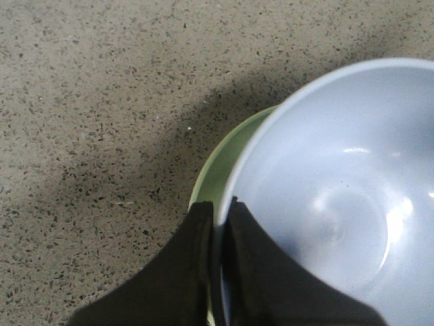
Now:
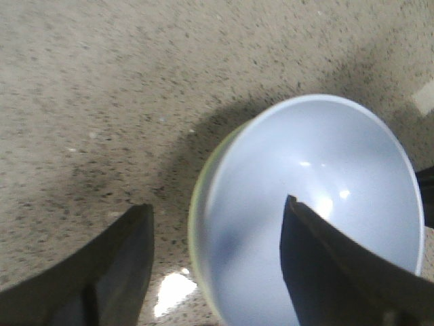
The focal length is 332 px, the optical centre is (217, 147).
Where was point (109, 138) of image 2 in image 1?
[101, 139]
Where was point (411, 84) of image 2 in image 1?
hidden
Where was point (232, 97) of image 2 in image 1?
[233, 91]
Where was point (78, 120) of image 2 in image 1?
[67, 119]
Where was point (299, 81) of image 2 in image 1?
[305, 72]
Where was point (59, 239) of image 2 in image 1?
[48, 248]
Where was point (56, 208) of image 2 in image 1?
[44, 215]
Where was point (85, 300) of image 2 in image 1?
on the gripper
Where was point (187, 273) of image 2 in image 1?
hidden
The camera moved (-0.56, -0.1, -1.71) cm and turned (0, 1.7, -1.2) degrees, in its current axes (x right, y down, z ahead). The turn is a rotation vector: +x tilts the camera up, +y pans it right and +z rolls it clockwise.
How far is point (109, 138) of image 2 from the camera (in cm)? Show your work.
Same point in image 1: (101, 139)
Lens distortion: small
With the camera's turn undone = (101, 139) rotated by (0, -1.7, 1.2) degrees = (90, 136)
Shift in x = 90 - 109 = -19 px
Pixels from centre = 90 - 217 = -127 px
Depth = (focal length × move right - pixels from centre × move ahead) / shift = (332 × (-0.56) - (-127) × (-1.71)) / (-19) = (-185.92 - 217.17) / (-19) = -403.09 / (-19) = 21.2 cm
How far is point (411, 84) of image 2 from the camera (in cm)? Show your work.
Same point in image 1: hidden, so can't triangulate
Depth ≈ 27.4 cm
